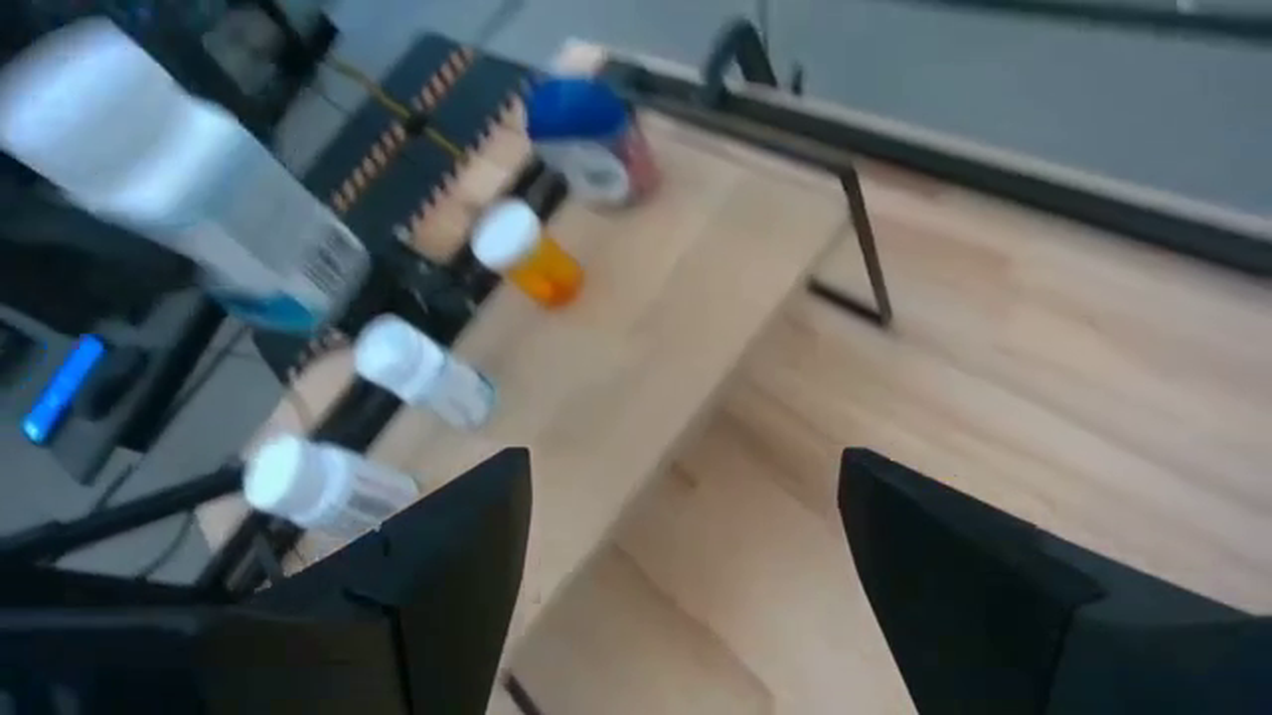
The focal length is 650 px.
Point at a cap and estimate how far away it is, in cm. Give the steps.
Position in the image: (509, 227)
Opposite edges: (479, 261), (531, 209)
Size in the image = √((531 - 479)² + (261 - 209)²) = 74 px
Physical size ≈ 4.6 cm
Distance = focal length × physical size / size in the image = 650 × 4.6 / 74 = 40.4 cm
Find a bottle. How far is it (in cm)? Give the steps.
Position in the image: (404, 360)
Opposite edges: (361, 336), (491, 412)
Size in the image = √((491 - 361)² + (412 - 336)²) = 151 px
Physical size ≈ 9.3 cm
Distance = focal length × physical size / size in the image = 650 × 9.3 / 151 = 40.0 cm
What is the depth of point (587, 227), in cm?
47.1
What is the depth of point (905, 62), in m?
1.66
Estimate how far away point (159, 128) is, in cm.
22.5
